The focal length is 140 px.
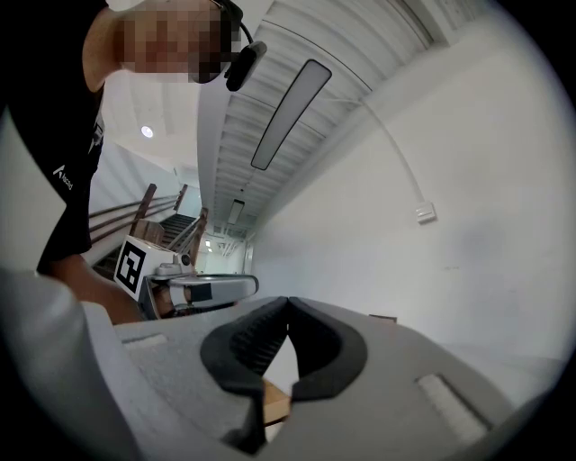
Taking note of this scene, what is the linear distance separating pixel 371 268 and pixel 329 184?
84.3cm

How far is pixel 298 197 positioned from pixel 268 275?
50.07 inches

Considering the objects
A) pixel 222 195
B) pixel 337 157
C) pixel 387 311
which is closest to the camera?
pixel 387 311

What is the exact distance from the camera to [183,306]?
12.3 centimetres

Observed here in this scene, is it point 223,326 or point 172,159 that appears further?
point 172,159

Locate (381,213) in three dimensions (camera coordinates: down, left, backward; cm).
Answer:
(-9.0, -55.1, -71.3)

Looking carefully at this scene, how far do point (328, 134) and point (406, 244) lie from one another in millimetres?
1480

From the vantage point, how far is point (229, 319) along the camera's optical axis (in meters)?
0.061

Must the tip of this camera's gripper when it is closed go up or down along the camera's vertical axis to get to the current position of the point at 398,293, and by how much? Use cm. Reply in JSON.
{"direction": "down", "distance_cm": 26.3}

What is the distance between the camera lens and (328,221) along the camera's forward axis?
113.5 centimetres

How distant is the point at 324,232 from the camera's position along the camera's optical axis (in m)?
1.149

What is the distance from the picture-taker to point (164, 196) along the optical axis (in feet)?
11.420

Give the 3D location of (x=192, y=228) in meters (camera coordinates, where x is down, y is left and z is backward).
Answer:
(-0.011, 1.720, -2.117)

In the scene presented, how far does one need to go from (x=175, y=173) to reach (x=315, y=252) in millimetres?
5578

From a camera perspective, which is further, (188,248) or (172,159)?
(172,159)

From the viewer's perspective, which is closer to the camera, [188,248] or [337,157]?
[337,157]

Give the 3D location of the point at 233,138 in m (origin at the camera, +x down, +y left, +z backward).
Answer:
(-1.189, 0.721, -1.508)

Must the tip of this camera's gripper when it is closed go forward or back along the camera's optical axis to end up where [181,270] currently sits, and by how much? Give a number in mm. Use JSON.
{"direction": "forward", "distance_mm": 51}

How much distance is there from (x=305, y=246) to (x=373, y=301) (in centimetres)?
83.0

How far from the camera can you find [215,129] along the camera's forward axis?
1217mm

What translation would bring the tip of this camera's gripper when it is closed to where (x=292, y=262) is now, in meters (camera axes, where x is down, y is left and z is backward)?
(0.330, -0.056, -1.407)

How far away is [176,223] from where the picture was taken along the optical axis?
146.10 inches

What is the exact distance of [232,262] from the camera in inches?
190.75

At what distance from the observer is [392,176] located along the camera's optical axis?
66.8 cm

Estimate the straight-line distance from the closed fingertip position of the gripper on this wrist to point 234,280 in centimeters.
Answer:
7.2

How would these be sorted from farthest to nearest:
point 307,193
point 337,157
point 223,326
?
point 307,193
point 337,157
point 223,326

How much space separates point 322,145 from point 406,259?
4.978ft
